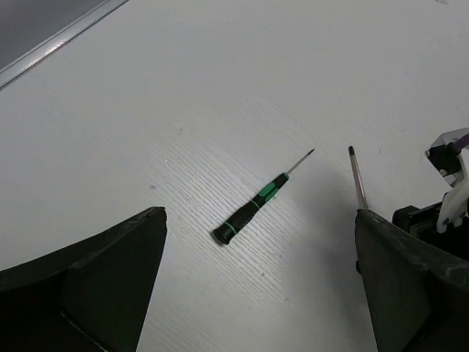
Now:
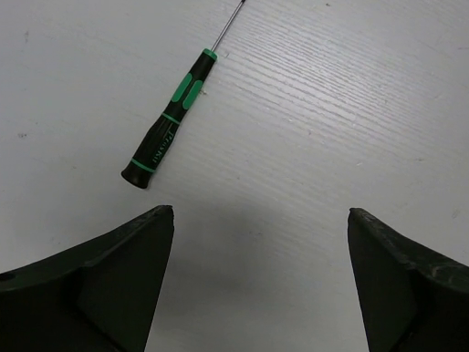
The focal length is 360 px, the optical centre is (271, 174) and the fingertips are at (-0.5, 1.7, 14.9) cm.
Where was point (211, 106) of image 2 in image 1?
[276, 207]
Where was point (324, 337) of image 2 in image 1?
out of view
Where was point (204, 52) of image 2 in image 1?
[283, 173]
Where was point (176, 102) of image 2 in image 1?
[261, 196]
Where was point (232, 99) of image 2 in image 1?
[290, 206]
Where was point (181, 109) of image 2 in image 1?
[263, 201]
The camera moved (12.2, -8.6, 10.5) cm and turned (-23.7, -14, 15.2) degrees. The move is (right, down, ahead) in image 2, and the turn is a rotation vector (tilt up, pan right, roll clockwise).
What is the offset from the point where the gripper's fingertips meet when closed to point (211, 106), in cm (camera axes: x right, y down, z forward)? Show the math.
Match in image 1: (276, 207)
Lens distortion: small
Corrected for the turn = (276, 207) rotated by (23.7, 14, -15.2) degrees = (357, 38)
Disparity in x = 357 - 211 = 146 px
Pixels from centre = 357 - 271 = 86 px
Depth = (focal length × move right - pixels from centre × move ahead) / disparity = (360 × 12.2 - 86 × 10.5) / 146 = (4392 - 903) / 146 = 3489 / 146 = 23.9 cm
Right of the camera = (x - centre x) × depth / focal length = (211 - 271) × 23.9 / 360 = -4.0 cm
Down from the camera = (y - centre y) × depth / focal length = (106 - 174) × 23.9 / 360 = -4.5 cm
From the fingertips = (right, down, depth) - fingertips = (-4.0, -4.5, 23.9) - (-0.5, 1.7, 14.9) = (-3.5, -6.2, 9.0) cm
Between the fingers? no
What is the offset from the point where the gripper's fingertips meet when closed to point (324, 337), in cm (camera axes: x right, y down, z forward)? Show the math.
Match in image 1: out of view, so can't triangulate
Depth ≈ 26.3 cm
Right of the camera = (x - centre x) × depth / focal length = (324 - 271) × 26.3 / 360 = 3.9 cm
Down from the camera = (y - centre y) × depth / focal length = (337 - 174) × 26.3 / 360 = 11.9 cm
From the fingertips = (right, down, depth) - fingertips = (3.9, 11.9, 26.3) - (-0.5, 1.7, 14.9) = (4.4, 10.2, 11.4) cm
Between the fingers? no
